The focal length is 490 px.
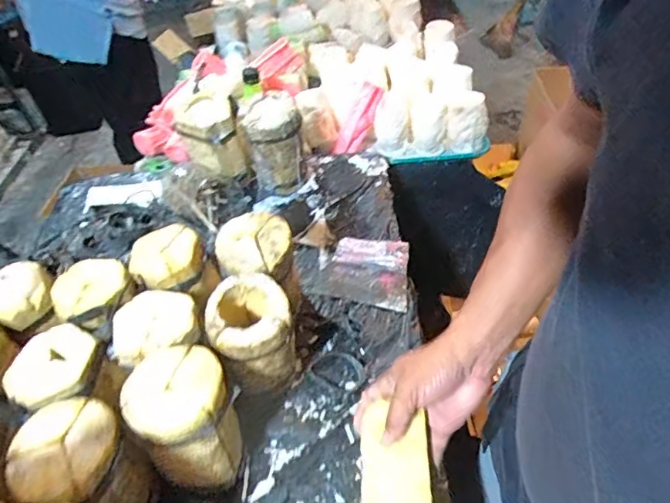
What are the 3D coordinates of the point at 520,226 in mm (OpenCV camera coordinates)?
(172, -23, 455)

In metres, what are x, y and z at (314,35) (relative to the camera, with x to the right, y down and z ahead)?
(-0.049, -0.534, 1.222)

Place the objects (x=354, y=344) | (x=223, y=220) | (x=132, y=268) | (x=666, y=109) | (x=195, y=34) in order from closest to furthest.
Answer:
1. (x=666, y=109)
2. (x=132, y=268)
3. (x=354, y=344)
4. (x=223, y=220)
5. (x=195, y=34)

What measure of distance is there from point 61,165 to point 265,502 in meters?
2.120

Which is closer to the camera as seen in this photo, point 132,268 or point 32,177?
point 132,268

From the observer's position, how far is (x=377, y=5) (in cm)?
127.8

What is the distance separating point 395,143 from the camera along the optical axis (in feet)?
3.087

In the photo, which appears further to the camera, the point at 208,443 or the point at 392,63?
the point at 392,63

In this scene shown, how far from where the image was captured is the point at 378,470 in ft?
1.537

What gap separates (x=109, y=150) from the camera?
2.199 m

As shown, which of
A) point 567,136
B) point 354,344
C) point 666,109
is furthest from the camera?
point 354,344

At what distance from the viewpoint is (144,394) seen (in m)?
0.464

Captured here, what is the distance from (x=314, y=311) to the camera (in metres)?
0.699

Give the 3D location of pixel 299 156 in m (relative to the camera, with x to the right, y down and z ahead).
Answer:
(-0.058, -0.157, 0.815)

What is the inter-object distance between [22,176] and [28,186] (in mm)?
53

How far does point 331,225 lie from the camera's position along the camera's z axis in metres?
0.805

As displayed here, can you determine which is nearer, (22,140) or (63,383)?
(63,383)

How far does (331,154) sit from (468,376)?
22.25 inches

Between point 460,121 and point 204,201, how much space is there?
19.01 inches

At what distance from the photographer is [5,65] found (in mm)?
2157

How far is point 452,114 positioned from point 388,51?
0.329 m

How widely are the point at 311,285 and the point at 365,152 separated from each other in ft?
1.057

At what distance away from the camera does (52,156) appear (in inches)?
86.93
